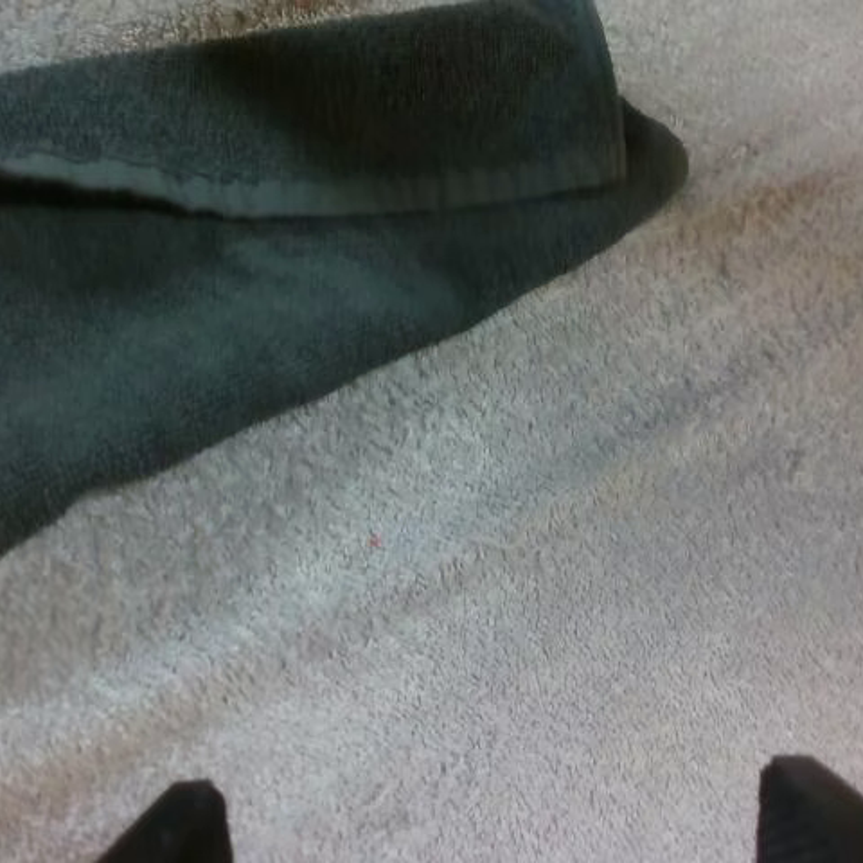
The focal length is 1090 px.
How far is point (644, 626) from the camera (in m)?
0.337
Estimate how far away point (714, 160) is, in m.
0.392
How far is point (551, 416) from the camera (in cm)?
34.1
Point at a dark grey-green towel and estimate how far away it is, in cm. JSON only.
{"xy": [126, 256], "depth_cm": 30.5}
